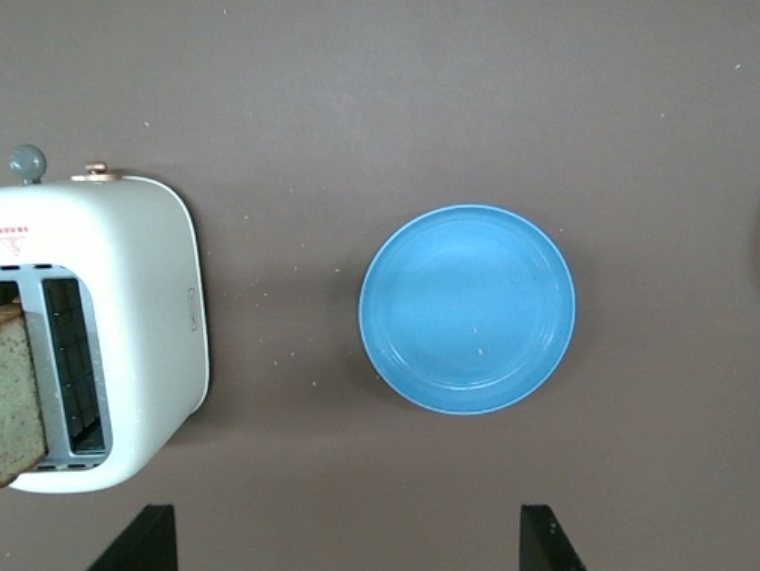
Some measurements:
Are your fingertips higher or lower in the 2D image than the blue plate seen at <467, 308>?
lower
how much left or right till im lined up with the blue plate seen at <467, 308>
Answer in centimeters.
right by 8.5 centimeters
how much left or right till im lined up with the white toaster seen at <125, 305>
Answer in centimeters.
left by 17.1 centimeters
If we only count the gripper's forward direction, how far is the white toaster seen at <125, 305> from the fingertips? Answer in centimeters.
24.1 centimeters
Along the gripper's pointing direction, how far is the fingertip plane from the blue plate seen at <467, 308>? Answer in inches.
15.3 inches
